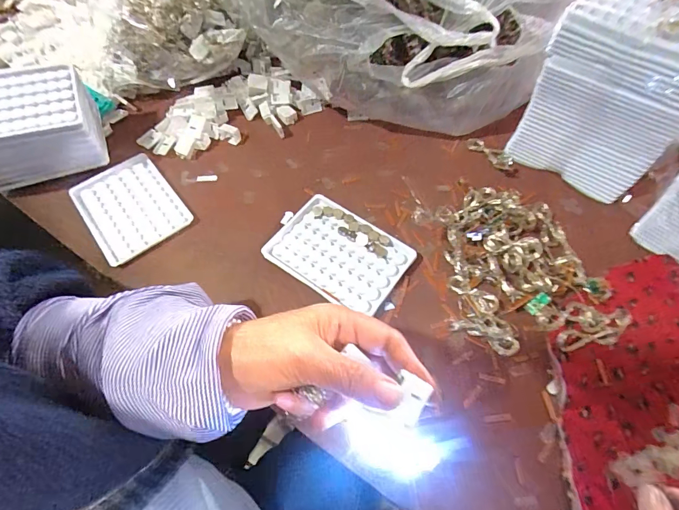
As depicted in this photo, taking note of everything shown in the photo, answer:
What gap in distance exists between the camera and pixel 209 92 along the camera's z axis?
1.661ft

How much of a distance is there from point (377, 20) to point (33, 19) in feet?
1.936

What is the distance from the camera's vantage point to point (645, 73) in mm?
330

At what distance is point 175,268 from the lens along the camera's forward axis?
1.286 feet

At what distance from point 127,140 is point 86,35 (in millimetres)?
206

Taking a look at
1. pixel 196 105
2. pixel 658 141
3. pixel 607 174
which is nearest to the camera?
pixel 658 141

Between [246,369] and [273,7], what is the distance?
1.222 feet

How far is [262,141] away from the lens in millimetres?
489

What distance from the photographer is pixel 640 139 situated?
0.372m

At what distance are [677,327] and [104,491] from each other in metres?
0.470

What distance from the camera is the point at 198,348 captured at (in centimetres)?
24.0

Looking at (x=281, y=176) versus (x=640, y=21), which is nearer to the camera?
(x=640, y=21)

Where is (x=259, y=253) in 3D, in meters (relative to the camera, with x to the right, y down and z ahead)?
(-0.082, -0.001, 0.394)

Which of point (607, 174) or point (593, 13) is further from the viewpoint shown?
point (607, 174)

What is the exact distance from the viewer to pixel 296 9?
1.328ft

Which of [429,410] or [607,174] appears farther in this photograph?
[607,174]

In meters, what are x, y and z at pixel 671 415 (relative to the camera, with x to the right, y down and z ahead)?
(0.268, 0.130, 0.310)

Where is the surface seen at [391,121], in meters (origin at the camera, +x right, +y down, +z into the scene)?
(0.066, -0.169, 0.488)

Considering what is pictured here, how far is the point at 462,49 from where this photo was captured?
0.391m

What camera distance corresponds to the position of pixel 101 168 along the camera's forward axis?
463 millimetres

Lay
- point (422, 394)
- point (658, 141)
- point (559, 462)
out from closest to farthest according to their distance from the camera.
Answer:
point (422, 394)
point (559, 462)
point (658, 141)

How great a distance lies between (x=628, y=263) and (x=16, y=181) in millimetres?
660

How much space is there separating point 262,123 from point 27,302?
32.2cm
